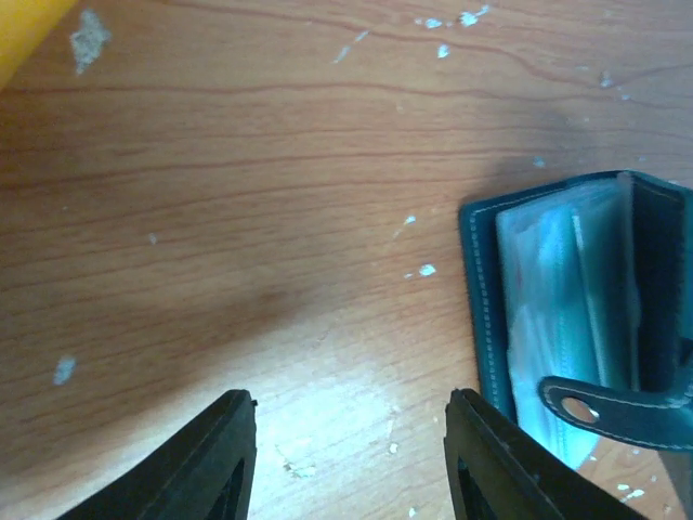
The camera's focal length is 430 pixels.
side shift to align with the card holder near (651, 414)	right 7.8 cm
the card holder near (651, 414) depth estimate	10.8 cm
